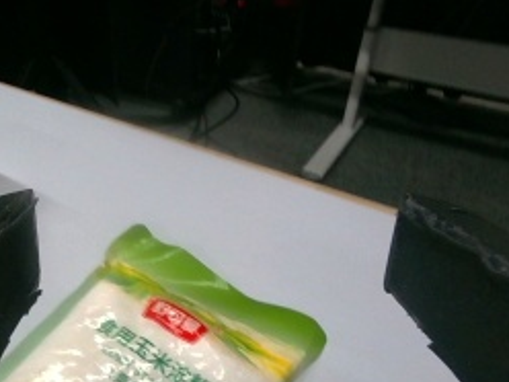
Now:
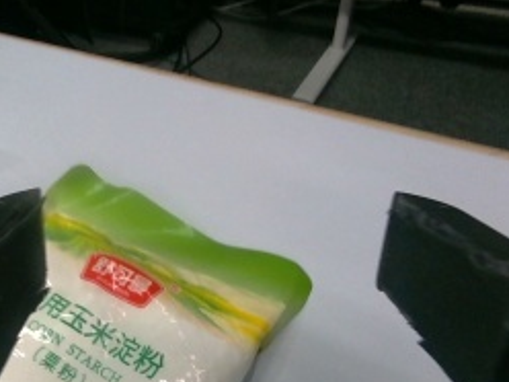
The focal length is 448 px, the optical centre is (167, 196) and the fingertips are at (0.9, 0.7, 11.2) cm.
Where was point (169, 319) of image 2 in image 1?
[214, 354]
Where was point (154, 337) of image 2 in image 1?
[203, 368]
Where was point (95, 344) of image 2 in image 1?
[156, 369]
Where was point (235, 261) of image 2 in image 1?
[264, 314]
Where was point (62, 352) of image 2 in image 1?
[131, 373]
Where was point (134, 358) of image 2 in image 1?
out of view
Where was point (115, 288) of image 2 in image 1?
[171, 327]
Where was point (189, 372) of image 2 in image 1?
out of view
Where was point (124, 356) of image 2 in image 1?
[178, 380]
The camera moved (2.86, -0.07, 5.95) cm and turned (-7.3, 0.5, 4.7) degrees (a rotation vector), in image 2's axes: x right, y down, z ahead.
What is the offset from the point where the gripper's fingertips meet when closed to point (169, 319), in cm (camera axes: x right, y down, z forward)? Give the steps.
In image 1: (214, 354)
Lens distortion: small
Without the rotation = (214, 354) rotated by (7.3, -0.5, -4.7) degrees = (219, 288)
Parallax in x = 219 - 169 = 50 px
Pixels from centre = 219 - 167 = 52 px
Depth = (focal length · move right - pixels from centre · move ahead) / parallax = (448 · 2.86 - 52 · 5.95) / 50 = (1281.28 - 309.4) / 50 = 971.88 / 50 = 19.4 cm
Right of the camera = (x - centre x) · depth / focal length = (169 - 167) · 19.4 / 448 = 0.1 cm
Down from the camera = (y - centre y) · depth / focal length = (319 - 196) · 19.4 / 448 = 5.3 cm
From the fingertips = (right, down, depth) - fingertips = (0.1, 5.3, 19.4) - (0.9, 0.7, 11.2) = (-0.8, 4.6, 8.2) cm
Would the fingertips close on that exact spot? no
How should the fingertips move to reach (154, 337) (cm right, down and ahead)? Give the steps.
In image 1: (203, 368)
Lens distortion: small
Without the rotation = (203, 368) rotated by (7.3, -0.5, -4.7) degrees = (209, 302)
Parallax in x = 209 - 154 = 55 px
Pixels from centre = 209 - 167 = 42 px
Depth = (focal length · move right - pixels from centre · move ahead) / parallax = (448 · 2.86 - 42 · 5.95) / 55 = (1281.28 - 249.9) / 55 = 1031.38 / 55 = 18.8 cm
Right of the camera = (x - centre x) · depth / focal length = (154 - 167) · 18.8 / 448 = -0.5 cm
Down from the camera = (y - centre y) · depth / focal length = (337 - 196) · 18.8 / 448 = 5.9 cm
From the fingertips = (right, down, depth) - fingertips = (-0.5, 5.9, 18.8) - (0.9, 0.7, 11.2) = (-1.4, 5.2, 7.6) cm
Would the fingertips close on that exact spot? no
